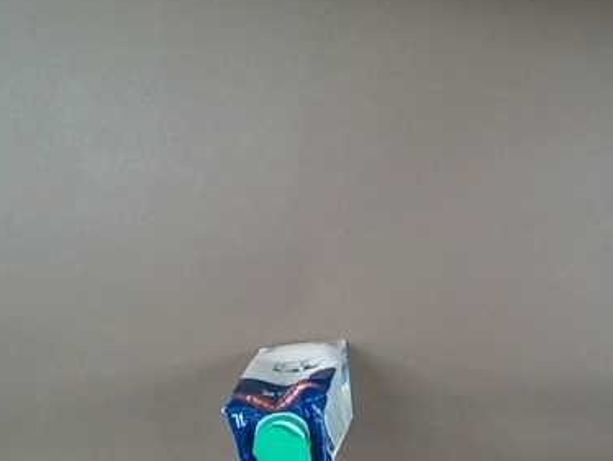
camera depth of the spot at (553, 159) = 51.9 cm
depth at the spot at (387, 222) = 53.5 cm
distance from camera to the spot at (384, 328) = 53.5 cm
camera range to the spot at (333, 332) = 54.0 cm
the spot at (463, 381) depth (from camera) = 52.7 cm
